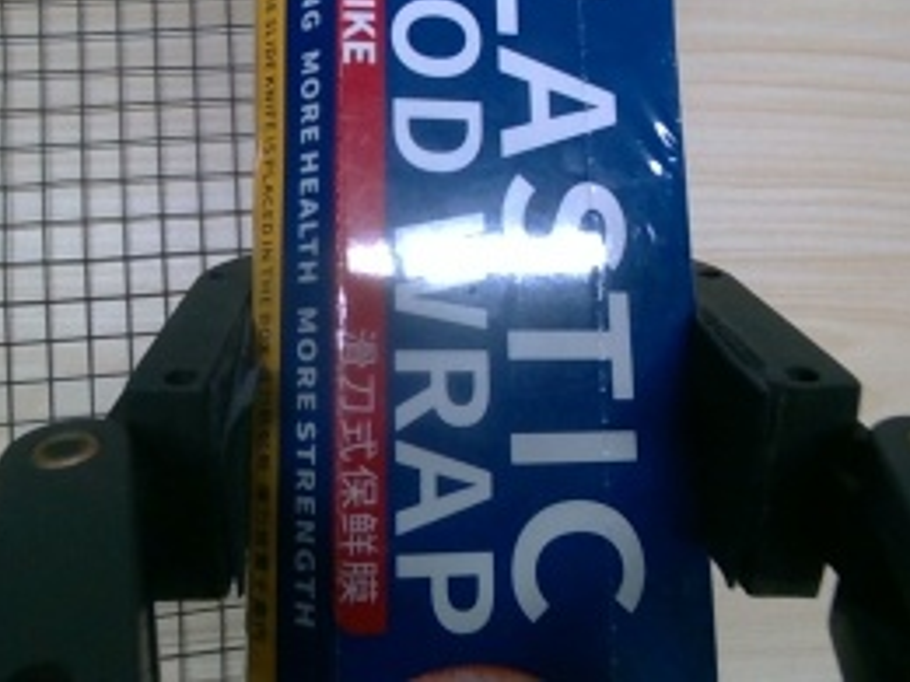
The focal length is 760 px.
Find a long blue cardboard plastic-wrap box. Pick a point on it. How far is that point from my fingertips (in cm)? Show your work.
Where the fingertips would meet: at (450, 313), depth ≈ 11.4 cm
Long blue cardboard plastic-wrap box: at (474, 550), depth ≈ 7.8 cm
Forward = object depth − fingertip depth = 7.8 − 11.4 = -3.6 cm
Right of the fingertips ≈ -0.1 cm
Down from the fingertips ≈ 2.2 cm
Straight-line distance = √(forward² + right² + down²) = √((-3.6)² + (-0.1)² + 2.2²) = 4.2 cm
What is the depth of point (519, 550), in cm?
7.8
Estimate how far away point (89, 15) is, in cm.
26.5
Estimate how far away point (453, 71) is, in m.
0.087
